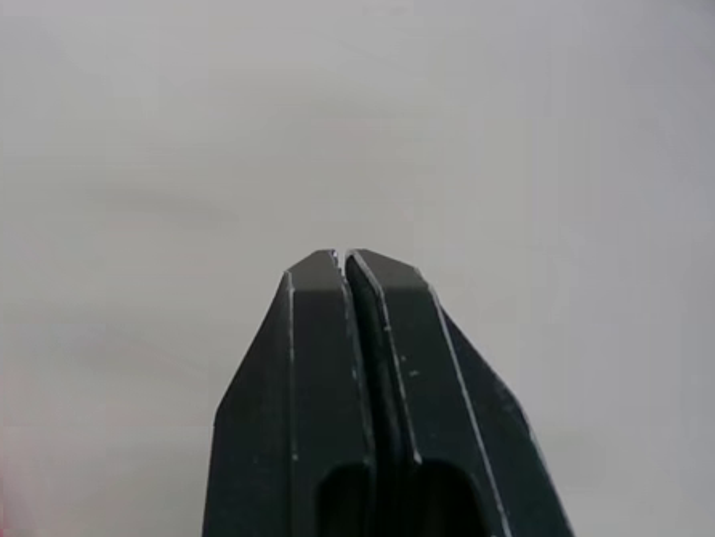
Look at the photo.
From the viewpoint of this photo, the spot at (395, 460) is 6.0 cm away.
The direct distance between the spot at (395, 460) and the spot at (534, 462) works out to 1.3 cm.
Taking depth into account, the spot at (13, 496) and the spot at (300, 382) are 10.4 cm apart.
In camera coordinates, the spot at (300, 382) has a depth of 6.4 cm.
